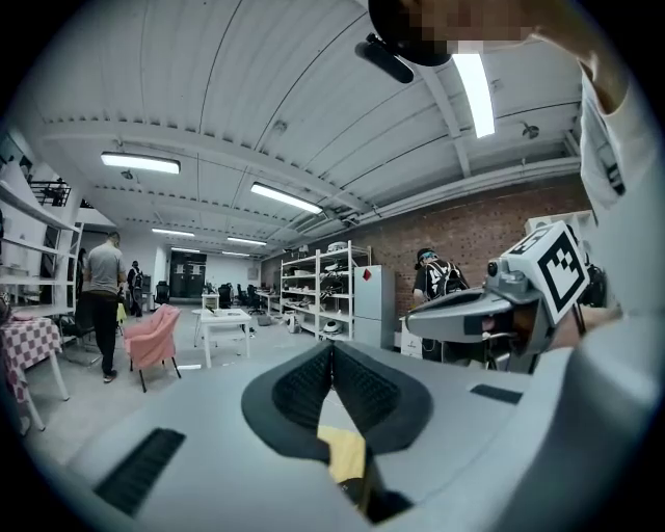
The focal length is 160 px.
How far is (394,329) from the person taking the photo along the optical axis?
2.560 metres

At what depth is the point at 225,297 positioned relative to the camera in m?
5.324

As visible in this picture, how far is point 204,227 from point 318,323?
447.6cm

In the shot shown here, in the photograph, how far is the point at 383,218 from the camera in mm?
2990

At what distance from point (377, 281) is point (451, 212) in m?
1.624

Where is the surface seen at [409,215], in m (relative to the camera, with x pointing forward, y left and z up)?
(2.585, -1.438, 0.898)

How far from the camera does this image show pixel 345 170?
2146mm

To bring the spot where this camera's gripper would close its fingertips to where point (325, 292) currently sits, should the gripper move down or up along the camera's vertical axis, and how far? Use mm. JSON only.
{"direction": "down", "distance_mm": 496}

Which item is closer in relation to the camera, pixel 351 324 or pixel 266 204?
pixel 351 324

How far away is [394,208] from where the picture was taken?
2.468 metres

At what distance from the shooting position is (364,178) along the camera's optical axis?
230.3 cm

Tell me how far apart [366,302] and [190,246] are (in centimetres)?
620.7

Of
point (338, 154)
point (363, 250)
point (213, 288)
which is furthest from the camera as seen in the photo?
point (213, 288)

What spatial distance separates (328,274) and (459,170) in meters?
2.905

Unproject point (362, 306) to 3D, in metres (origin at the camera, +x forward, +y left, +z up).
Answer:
(2.504, -0.525, -0.670)

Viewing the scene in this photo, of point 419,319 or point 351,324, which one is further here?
point 351,324

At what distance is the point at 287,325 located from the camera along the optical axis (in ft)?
13.899

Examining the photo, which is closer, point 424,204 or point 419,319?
point 419,319

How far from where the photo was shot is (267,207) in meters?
3.260

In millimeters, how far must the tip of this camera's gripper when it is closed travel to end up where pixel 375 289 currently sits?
2368

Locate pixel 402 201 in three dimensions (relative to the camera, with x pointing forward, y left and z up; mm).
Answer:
(2282, -1160, 1031)

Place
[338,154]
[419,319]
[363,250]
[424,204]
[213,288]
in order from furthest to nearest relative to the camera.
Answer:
[213,288] > [363,250] > [424,204] > [338,154] > [419,319]

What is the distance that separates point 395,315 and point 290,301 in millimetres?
3021

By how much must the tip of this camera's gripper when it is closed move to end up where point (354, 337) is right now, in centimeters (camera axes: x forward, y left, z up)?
(245.8, -42.1, -119.7)

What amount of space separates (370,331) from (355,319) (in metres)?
0.330

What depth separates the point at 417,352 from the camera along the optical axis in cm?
178.7

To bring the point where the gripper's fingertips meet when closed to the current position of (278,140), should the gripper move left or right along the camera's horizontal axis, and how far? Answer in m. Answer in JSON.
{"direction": "left", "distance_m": 0.622}
